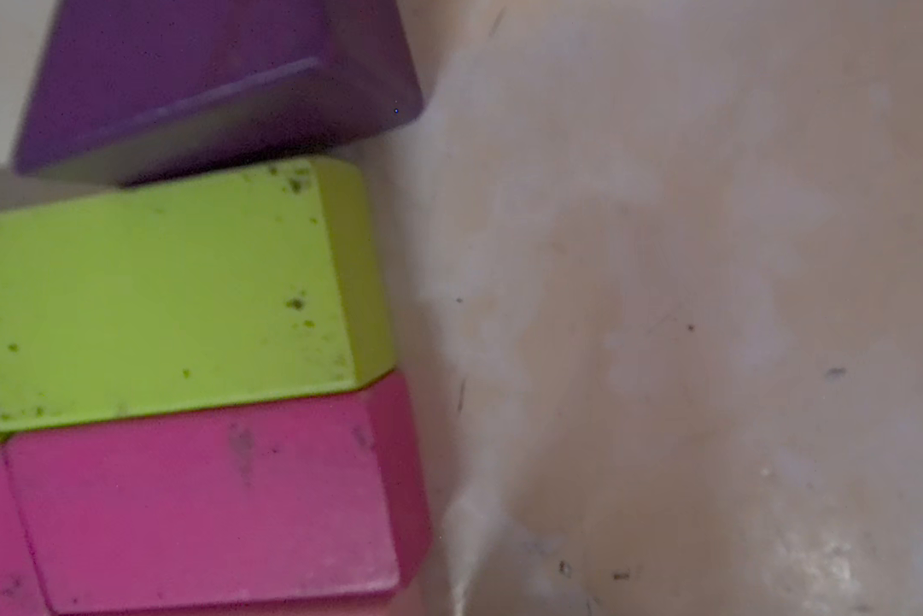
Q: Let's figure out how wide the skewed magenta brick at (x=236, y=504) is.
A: The true width of the skewed magenta brick at (x=236, y=504) is 2.9 centimeters.
